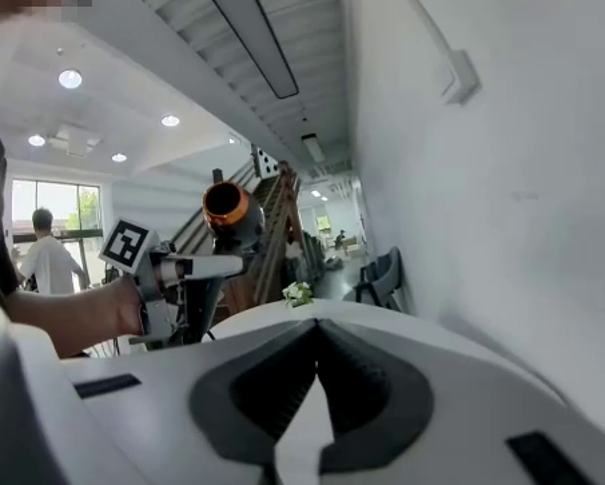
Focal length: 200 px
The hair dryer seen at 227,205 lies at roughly 24.1 cm from the camera.
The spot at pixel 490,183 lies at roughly 29.1 cm from the camera.
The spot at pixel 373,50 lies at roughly 66.4 cm from the camera.
